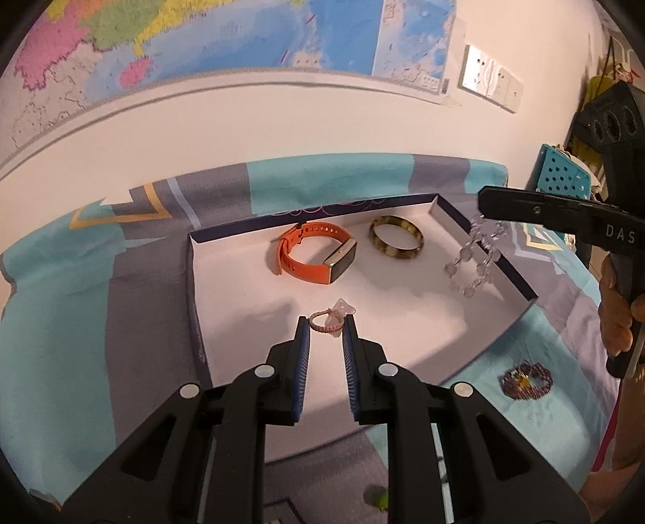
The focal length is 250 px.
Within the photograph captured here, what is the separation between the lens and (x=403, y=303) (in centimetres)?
20.2

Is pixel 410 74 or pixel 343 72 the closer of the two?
pixel 343 72

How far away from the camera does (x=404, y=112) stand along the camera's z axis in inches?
11.90

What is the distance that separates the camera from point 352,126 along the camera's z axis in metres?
0.29

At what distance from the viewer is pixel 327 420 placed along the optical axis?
0.430ft

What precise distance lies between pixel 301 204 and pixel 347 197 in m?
0.07

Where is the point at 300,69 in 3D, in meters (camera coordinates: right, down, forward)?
(-0.026, -0.211, 0.213)

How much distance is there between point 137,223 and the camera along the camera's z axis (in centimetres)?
22.7

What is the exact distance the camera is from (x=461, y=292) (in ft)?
0.71

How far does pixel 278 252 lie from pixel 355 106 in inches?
8.55

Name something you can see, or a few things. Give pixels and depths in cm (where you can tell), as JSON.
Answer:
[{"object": "orange watch", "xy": [315, 254], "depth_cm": 22.9}, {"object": "small pink braided ring", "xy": [327, 321]}, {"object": "cloth", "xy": [53, 323]}, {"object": "tray", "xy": [520, 278], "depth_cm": 20.3}, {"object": "dark beaded bracelet", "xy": [526, 379]}, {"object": "mottled bangle", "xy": [397, 242]}]

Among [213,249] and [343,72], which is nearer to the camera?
[213,249]

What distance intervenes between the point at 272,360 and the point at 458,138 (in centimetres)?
47.7

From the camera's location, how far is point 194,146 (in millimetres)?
225

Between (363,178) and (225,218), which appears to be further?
(363,178)

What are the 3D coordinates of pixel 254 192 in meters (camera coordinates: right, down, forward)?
(-0.081, -0.080, 0.274)

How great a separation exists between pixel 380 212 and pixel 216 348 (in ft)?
0.71

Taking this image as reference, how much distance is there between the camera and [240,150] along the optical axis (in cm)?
25.4
